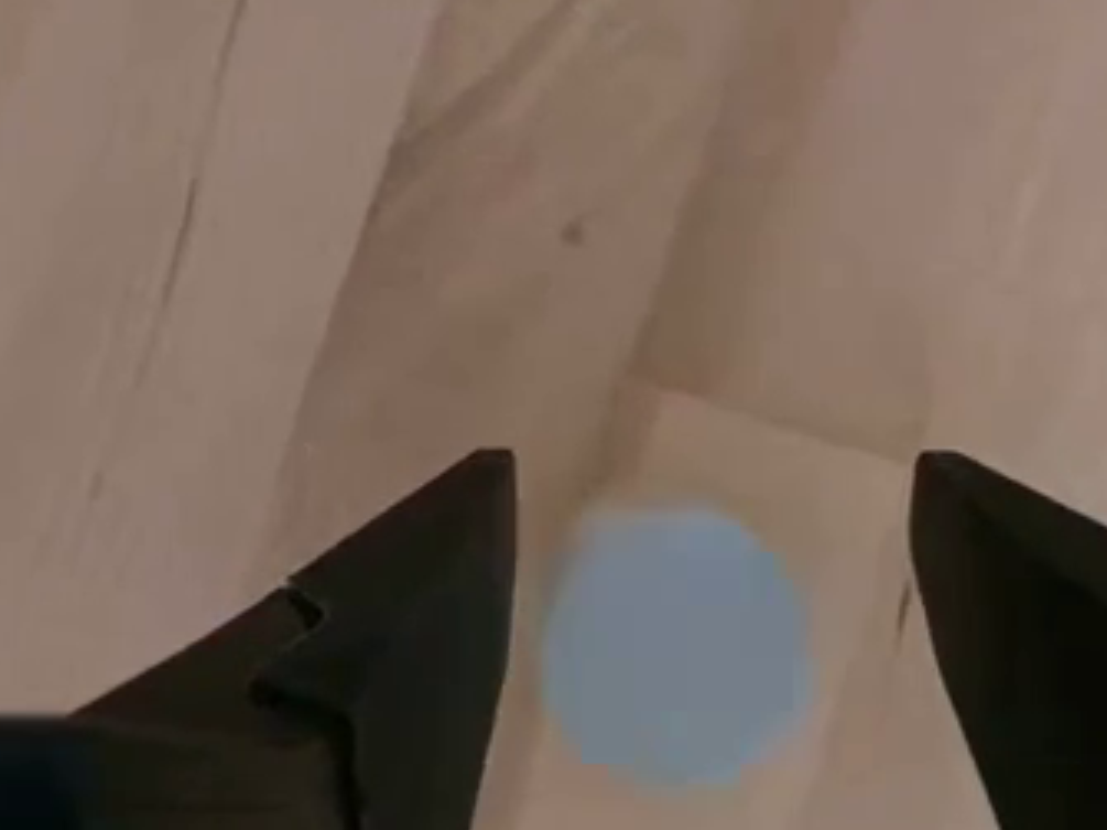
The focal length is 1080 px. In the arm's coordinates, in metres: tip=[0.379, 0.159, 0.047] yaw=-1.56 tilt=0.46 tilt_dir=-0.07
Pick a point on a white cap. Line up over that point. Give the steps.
White cap: at (679, 643)
Where the gripper would land: (688, 464)
Error right in the image: about -0.001 m
Error up in the image: about -0.025 m
Image right, in the arm's axes = (cos(yaw), sin(yaw)) = (cos(-1.56), sin(-1.56)) = (0.011, -1.000)
Image up, in the arm's axes = (-sin(yaw), cos(yaw)) = (1.000, 0.011)
Move = error right * image right + error up * image up = -0.001 * (0.011, -1.000) + (-0.025) * (1.000, 0.011) = (-0.025, 0.001) m
New position = tip + move = (0.379, 0.159) + (-0.025, 0.001) = (0.354, 0.160) m
Length of the move = sqrt((-0.025)^2 + 0.001^2) = 0.025 m
Lined up before the move (within 0.02 m)? 0.025 >= 0.02, so no
